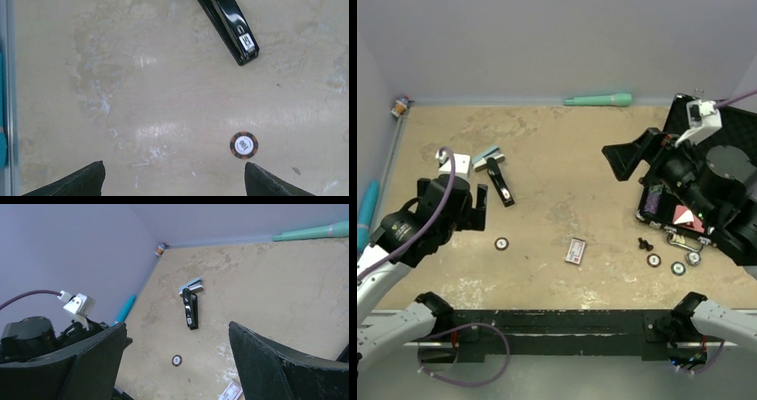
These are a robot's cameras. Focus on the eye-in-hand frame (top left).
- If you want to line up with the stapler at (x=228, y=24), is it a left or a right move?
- Right.
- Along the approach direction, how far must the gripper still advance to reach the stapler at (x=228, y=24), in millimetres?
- ~227 millimetres.
